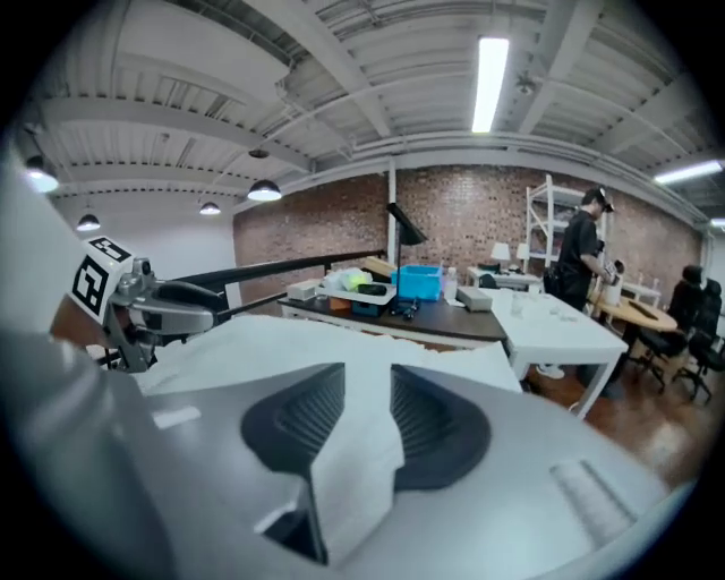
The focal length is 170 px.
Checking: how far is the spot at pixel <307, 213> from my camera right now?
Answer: Maybe 11.5 ft.
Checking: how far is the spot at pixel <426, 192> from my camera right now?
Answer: Maybe 8.1 ft.
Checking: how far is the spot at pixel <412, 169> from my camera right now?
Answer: Maybe 8.1 ft.
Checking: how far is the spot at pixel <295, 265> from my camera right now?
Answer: Maybe 4.0 ft.
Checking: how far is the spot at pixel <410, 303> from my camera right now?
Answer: Maybe 3.0 ft.
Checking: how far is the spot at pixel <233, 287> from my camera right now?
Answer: Maybe 17.1 ft.
